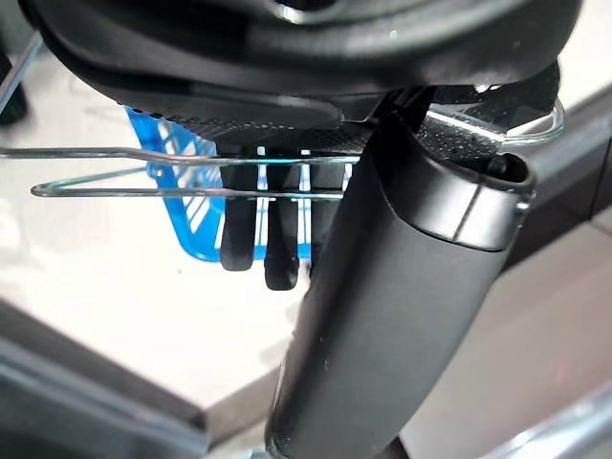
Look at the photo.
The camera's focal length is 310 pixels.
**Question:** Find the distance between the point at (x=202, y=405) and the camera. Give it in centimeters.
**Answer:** The camera is 106.8 cm from the point at (x=202, y=405).

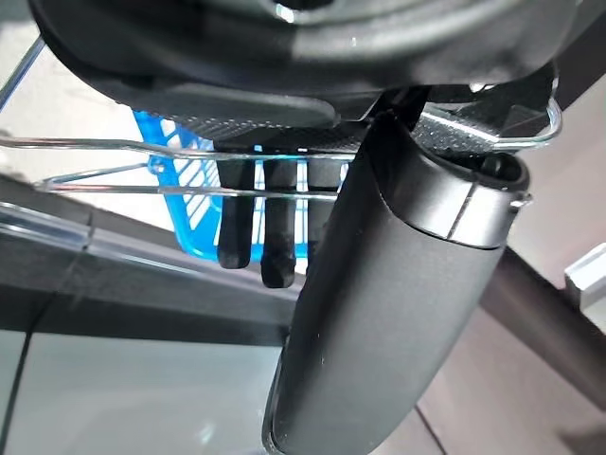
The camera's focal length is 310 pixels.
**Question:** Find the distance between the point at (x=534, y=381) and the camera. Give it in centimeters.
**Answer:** The camera is 88.4 cm from the point at (x=534, y=381).

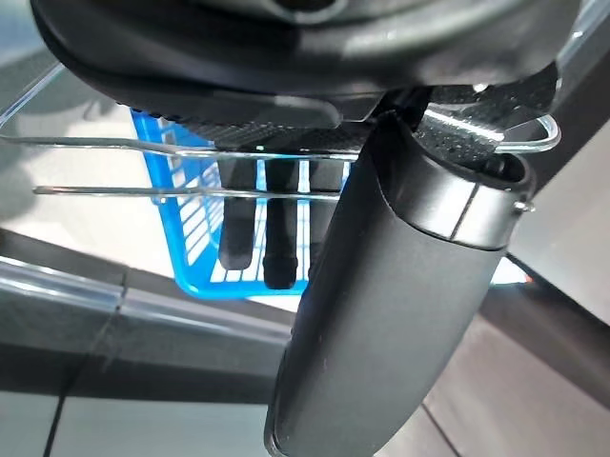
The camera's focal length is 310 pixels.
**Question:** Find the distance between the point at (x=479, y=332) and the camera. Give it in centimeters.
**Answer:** The camera is 106.1 cm from the point at (x=479, y=332).

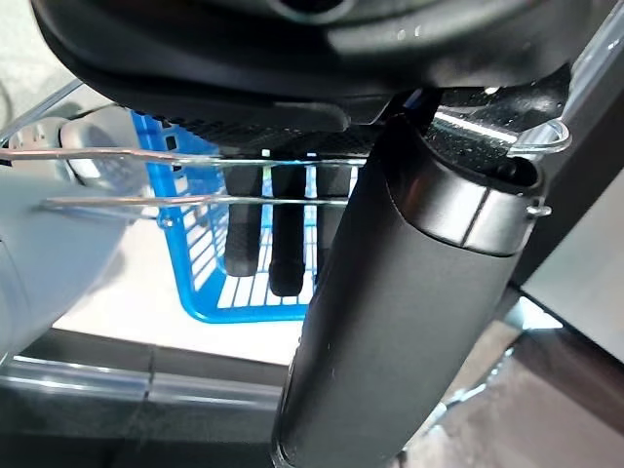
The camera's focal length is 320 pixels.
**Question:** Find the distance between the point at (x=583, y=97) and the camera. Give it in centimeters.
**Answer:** The camera is 63.7 cm from the point at (x=583, y=97).

